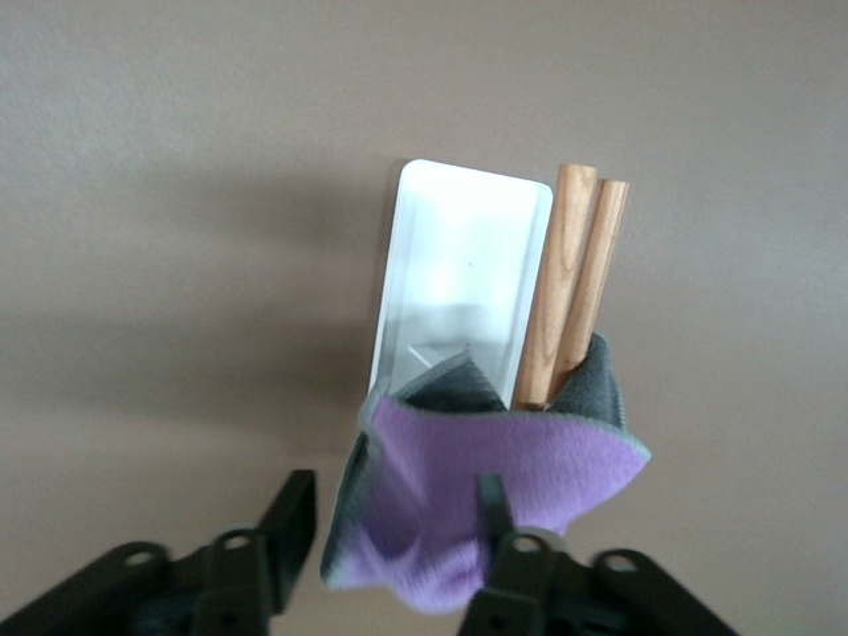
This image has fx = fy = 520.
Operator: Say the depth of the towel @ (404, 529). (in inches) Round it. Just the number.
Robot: 7
